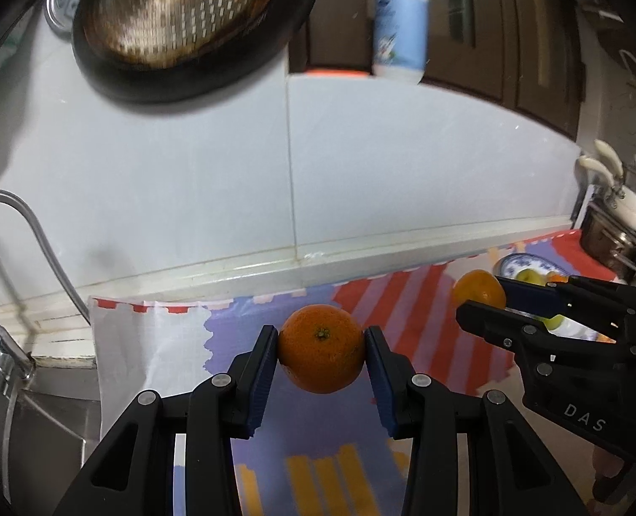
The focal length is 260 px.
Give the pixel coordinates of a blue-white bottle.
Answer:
(402, 27)

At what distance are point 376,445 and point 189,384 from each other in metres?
0.18

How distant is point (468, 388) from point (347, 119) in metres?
0.29

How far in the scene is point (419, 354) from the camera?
0.24 meters

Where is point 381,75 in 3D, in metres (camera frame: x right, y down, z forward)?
(0.068, -0.200, 0.225)

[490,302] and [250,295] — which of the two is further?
[250,295]

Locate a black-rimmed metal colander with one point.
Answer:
(185, 27)

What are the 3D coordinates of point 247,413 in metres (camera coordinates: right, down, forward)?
(-0.020, 0.044, 0.062)

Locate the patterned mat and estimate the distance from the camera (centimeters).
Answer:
(324, 435), 17.7 centimeters

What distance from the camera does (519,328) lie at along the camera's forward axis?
89 mm

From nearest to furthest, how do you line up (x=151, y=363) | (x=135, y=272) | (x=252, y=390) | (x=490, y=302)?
(x=252, y=390), (x=490, y=302), (x=151, y=363), (x=135, y=272)

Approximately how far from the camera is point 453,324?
0.874ft

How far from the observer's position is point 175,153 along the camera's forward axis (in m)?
0.20

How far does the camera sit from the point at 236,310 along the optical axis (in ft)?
0.93

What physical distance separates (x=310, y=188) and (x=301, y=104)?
0.287 ft

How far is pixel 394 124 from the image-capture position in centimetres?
23.5

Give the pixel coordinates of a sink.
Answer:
(41,435)

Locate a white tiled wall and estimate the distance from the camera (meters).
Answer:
(366,170), 0.260 meters

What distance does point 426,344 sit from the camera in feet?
0.81

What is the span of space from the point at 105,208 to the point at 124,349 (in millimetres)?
147

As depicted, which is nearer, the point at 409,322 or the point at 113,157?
the point at 113,157

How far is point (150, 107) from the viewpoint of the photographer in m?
0.17

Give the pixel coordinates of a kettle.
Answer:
[619, 191]
